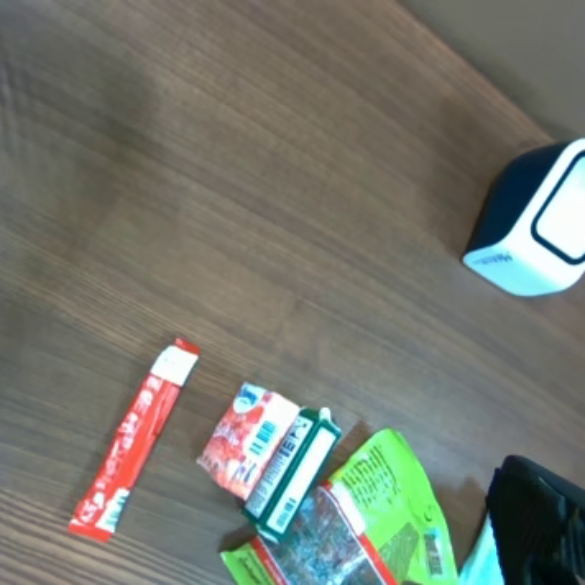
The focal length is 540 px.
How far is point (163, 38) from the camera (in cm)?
40.0
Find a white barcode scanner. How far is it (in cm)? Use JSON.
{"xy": [561, 198], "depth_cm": 43.5}
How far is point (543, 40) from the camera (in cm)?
44.6
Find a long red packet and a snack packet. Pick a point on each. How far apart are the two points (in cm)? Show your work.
Long red packet: at (97, 515), depth ≈ 37.3 cm
Snack packet: at (257, 419), depth ≈ 37.1 cm
Offset in the image plane ≈ 13.1 cm
Depth offset = 37.3 − 37.1 = 0.2 cm
Straight-line distance = √(offset in the image plane² + depth offset²) = √(13.1² + 0.2²) = 13.1 cm
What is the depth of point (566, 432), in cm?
54.2
